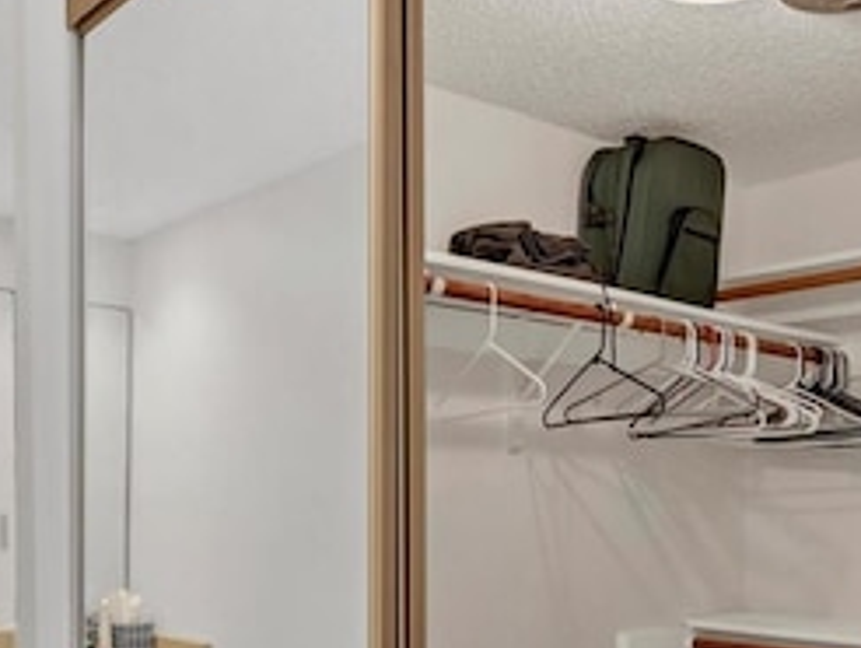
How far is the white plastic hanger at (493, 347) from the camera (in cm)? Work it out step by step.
Edges: (443, 276), (548, 405)
Actual size ≈ 23.5 cm
Size in pixels = √((548 − 443)² + (405 − 276)²) = 166 px
Focal length ≈ 1110 px
Depth = focal length × actual size / size in pixels = 1110 × 23.5 / 166 = 157.1 cm
